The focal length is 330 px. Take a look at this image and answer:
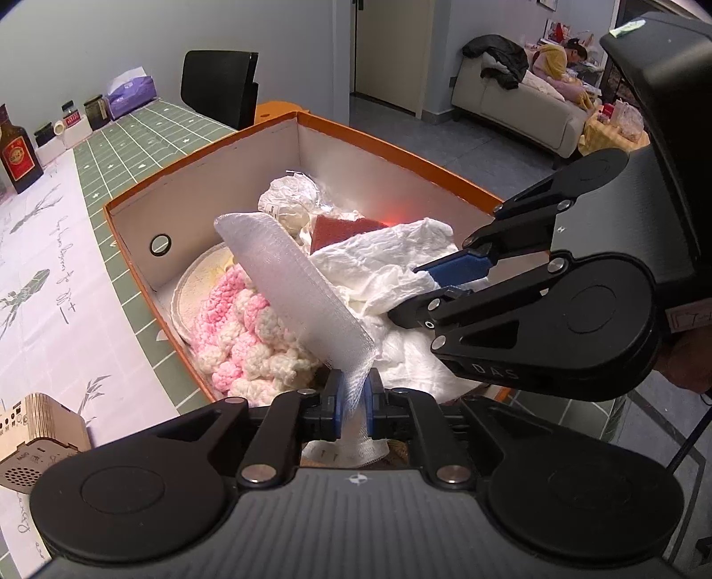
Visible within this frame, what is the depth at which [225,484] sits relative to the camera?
0.055 meters

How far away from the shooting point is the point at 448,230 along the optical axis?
21.4cm

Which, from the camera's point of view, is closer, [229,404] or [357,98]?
[229,404]

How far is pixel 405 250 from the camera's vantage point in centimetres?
20.1

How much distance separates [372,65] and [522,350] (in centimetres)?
288.0

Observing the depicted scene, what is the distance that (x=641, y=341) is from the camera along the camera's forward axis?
0.203 ft

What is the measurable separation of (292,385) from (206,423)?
0.078 m

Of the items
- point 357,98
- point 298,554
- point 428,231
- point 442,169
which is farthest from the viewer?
point 357,98

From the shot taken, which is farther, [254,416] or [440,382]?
[440,382]

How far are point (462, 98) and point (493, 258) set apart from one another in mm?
2521

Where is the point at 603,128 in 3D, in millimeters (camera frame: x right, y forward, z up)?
(1761, 1665, 1216)

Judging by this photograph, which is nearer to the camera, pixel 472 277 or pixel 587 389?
pixel 587 389

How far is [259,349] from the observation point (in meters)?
0.167

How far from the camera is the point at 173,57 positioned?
2.390ft

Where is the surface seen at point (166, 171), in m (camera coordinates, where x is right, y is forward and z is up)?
(-0.162, 0.232, 0.107)

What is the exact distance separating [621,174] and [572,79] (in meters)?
3.213

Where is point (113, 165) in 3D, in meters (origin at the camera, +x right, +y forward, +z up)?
(-0.481, 0.482, 0.260)

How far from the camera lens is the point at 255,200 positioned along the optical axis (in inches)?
13.01

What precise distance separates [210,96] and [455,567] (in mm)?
848

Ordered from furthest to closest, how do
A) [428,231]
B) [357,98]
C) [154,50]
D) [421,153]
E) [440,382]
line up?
1. [357,98]
2. [421,153]
3. [154,50]
4. [428,231]
5. [440,382]

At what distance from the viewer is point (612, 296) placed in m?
0.076

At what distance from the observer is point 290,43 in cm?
100.6

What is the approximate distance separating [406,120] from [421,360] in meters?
2.482
